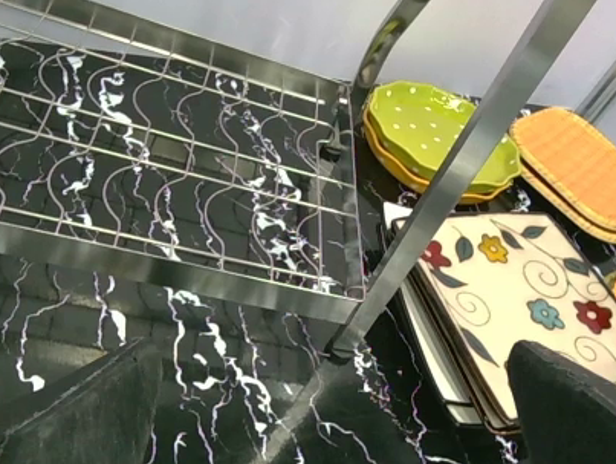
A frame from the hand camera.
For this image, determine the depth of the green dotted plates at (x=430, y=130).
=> Looks like 28.3 in.
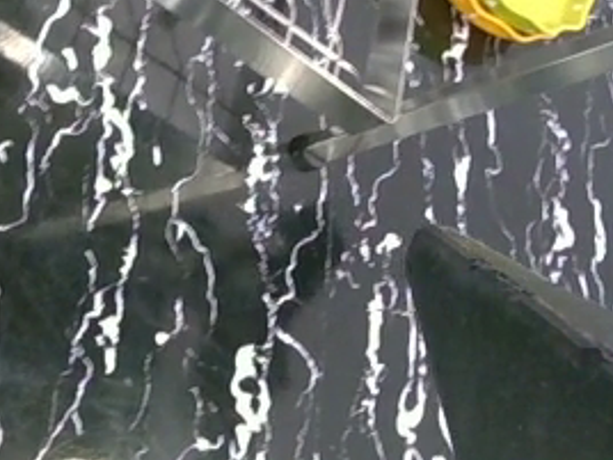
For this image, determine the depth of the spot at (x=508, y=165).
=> Looks like 27.6 in.
